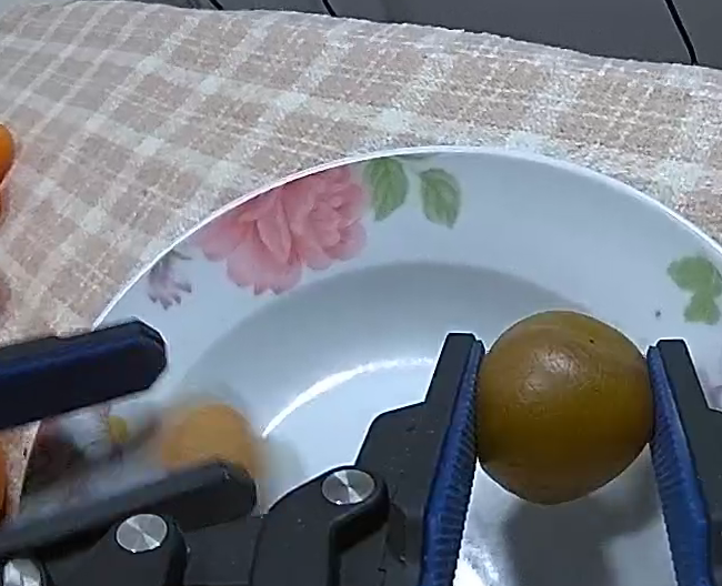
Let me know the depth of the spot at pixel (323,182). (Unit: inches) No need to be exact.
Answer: I'd estimate 7in.
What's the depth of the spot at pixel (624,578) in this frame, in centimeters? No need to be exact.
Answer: Approximately 12cm.
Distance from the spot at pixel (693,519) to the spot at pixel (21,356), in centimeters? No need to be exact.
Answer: Approximately 13cm.
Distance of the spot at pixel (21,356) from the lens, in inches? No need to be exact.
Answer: 5in, roughly.
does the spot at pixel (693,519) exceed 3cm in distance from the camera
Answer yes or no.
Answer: Yes
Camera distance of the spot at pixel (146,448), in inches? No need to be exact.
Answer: 7in from the camera.
